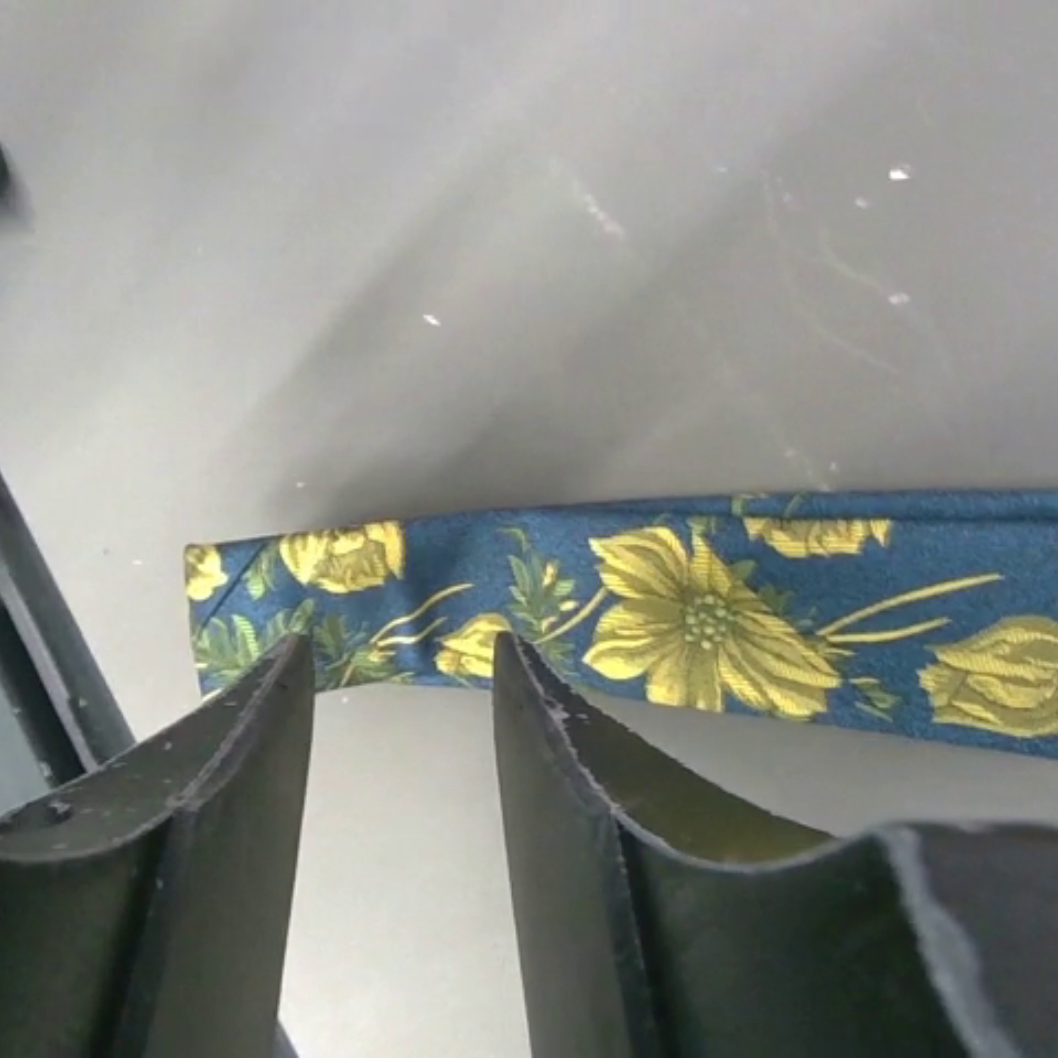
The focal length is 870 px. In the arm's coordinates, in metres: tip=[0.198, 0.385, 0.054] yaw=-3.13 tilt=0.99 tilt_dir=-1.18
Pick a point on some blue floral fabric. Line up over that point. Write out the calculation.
Blue floral fabric: pixel (924, 616)
Spot straight below the gripper: (479, 638)
Error right in the image ≈ 0.079 m
Error up in the image ≈ 0.008 m
Image right, in the arm's axes = (cos(yaw), sin(yaw)) = (cos(-3.13), sin(-3.13)) = (-1.000, -0.012)
Image up, in the arm's axes = (-sin(yaw), cos(yaw)) = (0.012, -1.000)
Move = error right * image right + error up * image up = 0.079 * (-1.000, -0.012) + 0.008 * (0.012, -1.000) = (-0.079, -0.009) m
New position = tip + move = (0.198, 0.385) + (-0.079, -0.009) = (0.119, 0.376) m
Length of the move = sqrt((-0.079)^2 + (-0.009)^2) = 0.080 m
Lined up to begin with (within 0.02 m)? 0.080 >= 0.02, so no
